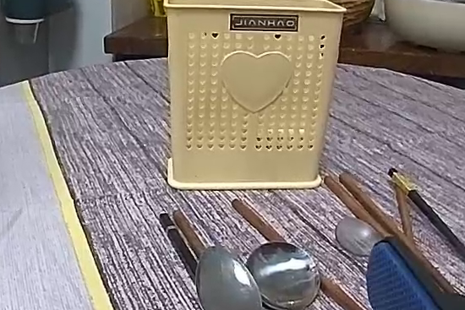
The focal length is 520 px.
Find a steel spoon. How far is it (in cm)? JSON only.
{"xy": [283, 270], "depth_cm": 28.3}
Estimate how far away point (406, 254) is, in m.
0.095
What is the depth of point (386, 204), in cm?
38.9
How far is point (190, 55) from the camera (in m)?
0.389
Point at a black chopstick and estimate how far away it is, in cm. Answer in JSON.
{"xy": [419, 202], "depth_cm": 36.9}
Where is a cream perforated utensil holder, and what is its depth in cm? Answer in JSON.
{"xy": [250, 61], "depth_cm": 38.9}
